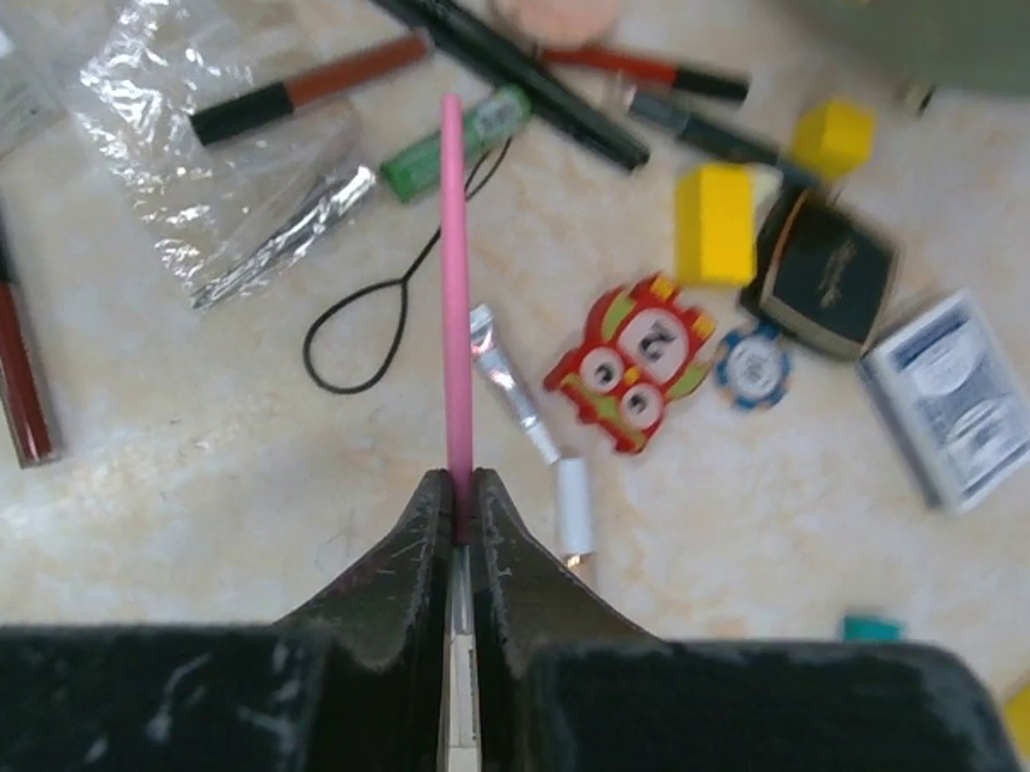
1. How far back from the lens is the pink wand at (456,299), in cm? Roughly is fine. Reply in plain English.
Along the camera's viewing axis, the pink wand at (456,299) is 15 centimetres out.
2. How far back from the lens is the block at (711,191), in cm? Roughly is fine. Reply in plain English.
Along the camera's viewing axis, the block at (711,191) is 32 centimetres out.
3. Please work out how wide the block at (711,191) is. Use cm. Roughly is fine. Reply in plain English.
A grasp on the block at (711,191) requires a jaw opening of about 3 centimetres.
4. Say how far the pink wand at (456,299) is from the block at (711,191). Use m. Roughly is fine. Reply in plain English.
From the pink wand at (456,299) to the block at (711,191) it is 0.21 metres.
